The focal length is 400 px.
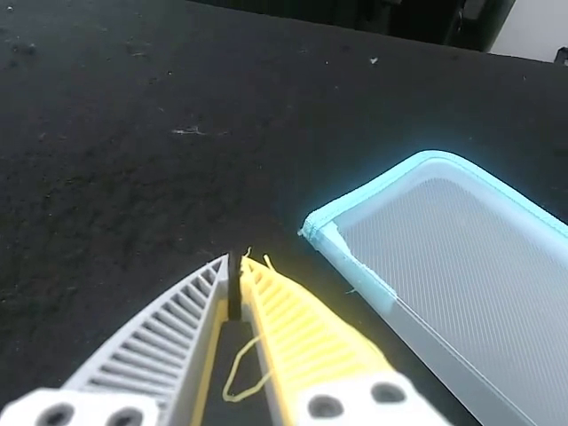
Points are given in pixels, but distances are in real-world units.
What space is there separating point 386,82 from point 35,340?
1.060 feet

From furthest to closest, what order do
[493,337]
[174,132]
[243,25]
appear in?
[243,25] > [174,132] > [493,337]

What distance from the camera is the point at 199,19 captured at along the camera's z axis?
0.421 meters

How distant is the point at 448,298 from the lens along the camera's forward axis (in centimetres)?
22.4

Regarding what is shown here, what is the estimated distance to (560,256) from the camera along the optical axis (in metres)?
0.245

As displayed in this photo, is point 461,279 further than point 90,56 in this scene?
No

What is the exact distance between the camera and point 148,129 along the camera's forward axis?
30.8 centimetres

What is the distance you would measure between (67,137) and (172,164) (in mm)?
85

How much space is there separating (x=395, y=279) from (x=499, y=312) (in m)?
0.057

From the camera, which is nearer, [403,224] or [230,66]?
[403,224]

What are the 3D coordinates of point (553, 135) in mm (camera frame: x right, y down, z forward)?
(222, -58, 322)

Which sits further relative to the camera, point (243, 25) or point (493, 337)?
point (243, 25)

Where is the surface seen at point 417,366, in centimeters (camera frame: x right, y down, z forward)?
(7.1, 7.8, 20.1)

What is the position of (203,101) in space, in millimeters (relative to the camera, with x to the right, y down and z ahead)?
(-58, -87, 332)

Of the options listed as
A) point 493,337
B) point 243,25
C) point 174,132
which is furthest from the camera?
point 243,25

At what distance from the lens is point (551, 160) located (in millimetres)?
303

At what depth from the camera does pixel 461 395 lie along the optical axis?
0.192 meters

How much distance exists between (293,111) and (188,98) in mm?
87

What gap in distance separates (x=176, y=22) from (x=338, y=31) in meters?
0.166

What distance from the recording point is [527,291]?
0.229 m

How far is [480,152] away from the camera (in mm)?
305

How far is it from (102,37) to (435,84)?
0.314 m

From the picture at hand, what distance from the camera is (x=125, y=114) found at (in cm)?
31.7
